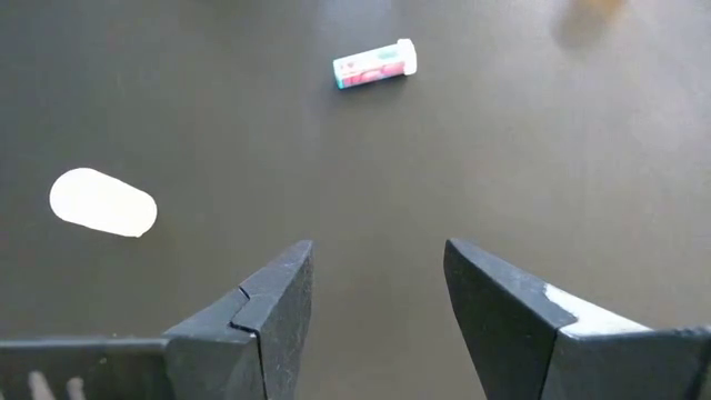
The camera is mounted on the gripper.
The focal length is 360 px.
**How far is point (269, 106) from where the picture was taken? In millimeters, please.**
approximately 287 millimeters

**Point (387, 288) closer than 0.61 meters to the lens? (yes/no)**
yes

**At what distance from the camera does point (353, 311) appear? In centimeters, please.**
approximately 25.1 centimeters

